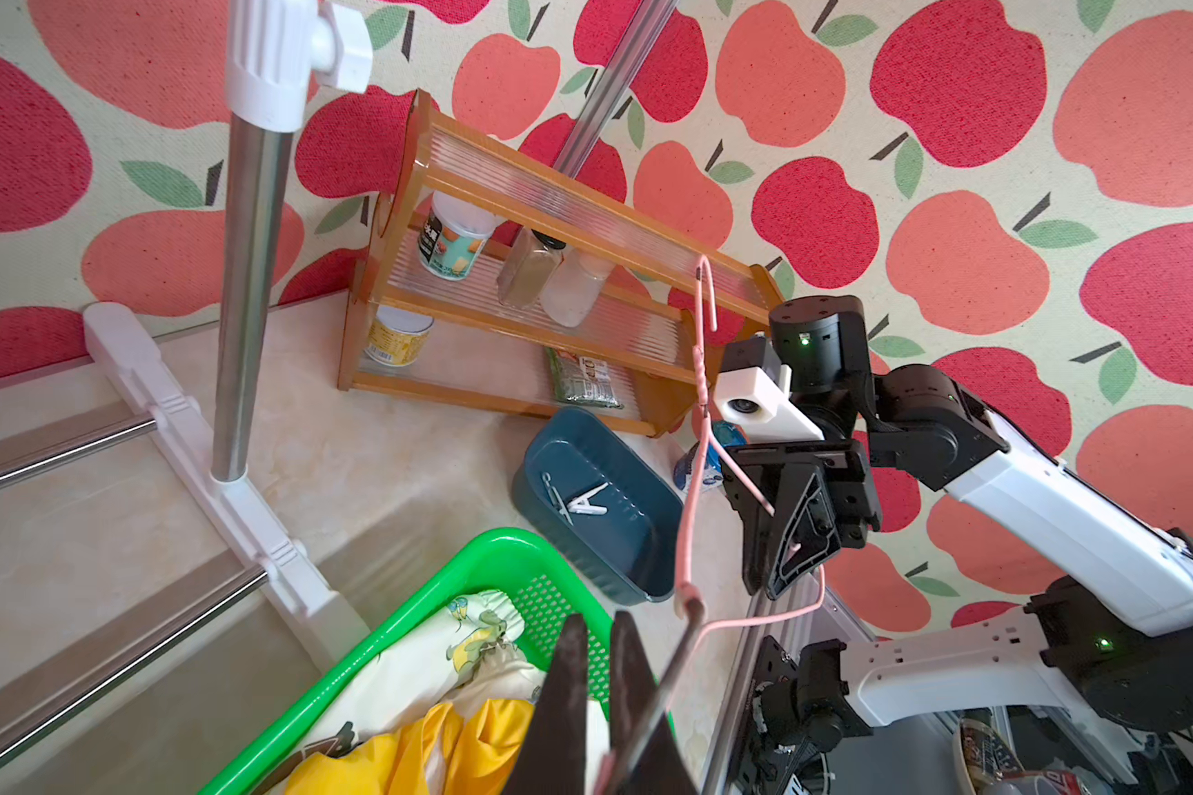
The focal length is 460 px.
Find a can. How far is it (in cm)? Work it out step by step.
Position in the image: (460, 224)
Opposite edges: (423, 227), (481, 250)
Apparent size = sqrt((481 - 423)**2 + (250 - 227)**2) = 62 px
Real size ~ 6.2 cm
Depth = focal length * real size / apparent size = 460 * 6.2 / 62 = 46.0 cm
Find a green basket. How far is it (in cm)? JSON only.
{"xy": [510, 560], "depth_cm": 45.8}
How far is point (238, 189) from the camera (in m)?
0.212
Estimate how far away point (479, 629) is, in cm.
41.1
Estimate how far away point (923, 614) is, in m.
0.786
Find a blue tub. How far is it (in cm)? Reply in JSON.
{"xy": [635, 529], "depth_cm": 66.2}
